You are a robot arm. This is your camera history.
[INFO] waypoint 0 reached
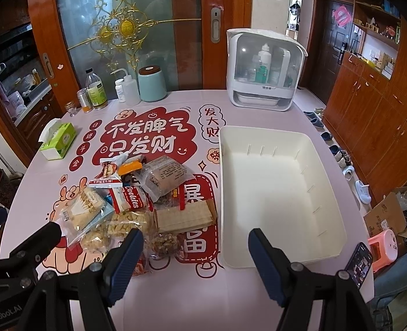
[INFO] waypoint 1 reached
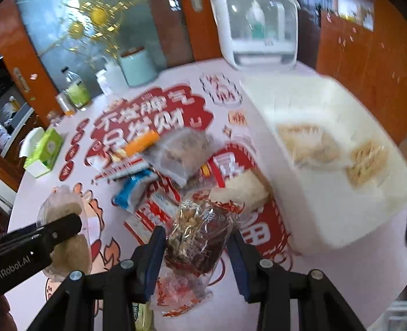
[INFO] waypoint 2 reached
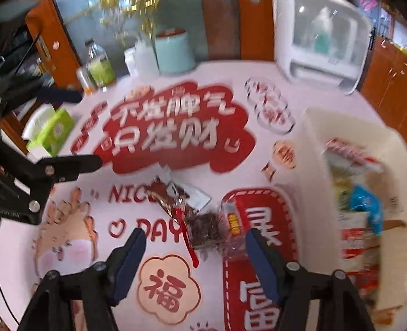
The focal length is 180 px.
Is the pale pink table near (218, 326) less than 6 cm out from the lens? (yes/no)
no
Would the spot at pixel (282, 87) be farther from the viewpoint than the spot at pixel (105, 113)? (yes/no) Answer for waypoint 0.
no
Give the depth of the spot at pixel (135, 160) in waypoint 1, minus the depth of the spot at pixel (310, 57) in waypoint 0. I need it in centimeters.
-198.7 cm
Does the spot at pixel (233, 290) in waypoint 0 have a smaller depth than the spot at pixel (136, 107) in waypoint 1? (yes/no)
yes
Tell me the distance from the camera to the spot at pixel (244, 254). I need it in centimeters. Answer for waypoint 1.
8.3 cm
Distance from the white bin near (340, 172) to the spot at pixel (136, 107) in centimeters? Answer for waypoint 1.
51.7 cm
